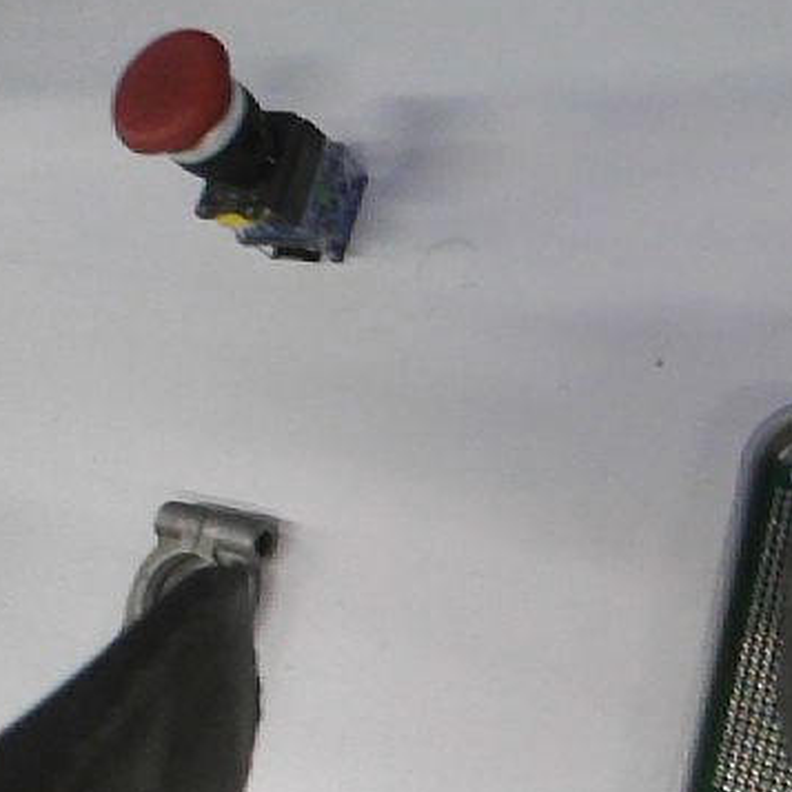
Q1. Homework: in the wrist camera image, how far above or below the gripper axis is the red button, in inches?
A1. 1 up

Q2. Tell me how much farther the gripper must advance to line up with the red button. Measure in inches. Just the number.
A2. 8

Q3. Which way, and how far, should the hand shift sideways to be centered on the red button, in inches?
A3. 4 to the left

